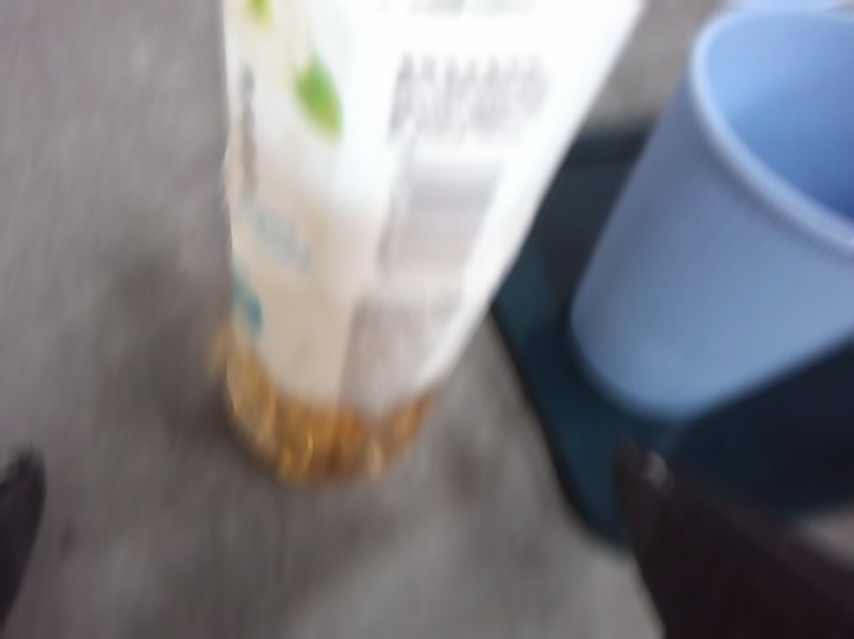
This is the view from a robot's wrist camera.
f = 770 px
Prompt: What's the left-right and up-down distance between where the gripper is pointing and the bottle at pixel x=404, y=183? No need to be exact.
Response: Move 0 inches to the right and 2 inches up to align with the bottle at pixel x=404, y=183.

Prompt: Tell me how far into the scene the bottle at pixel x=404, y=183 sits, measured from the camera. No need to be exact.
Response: The depth is 5 inches.

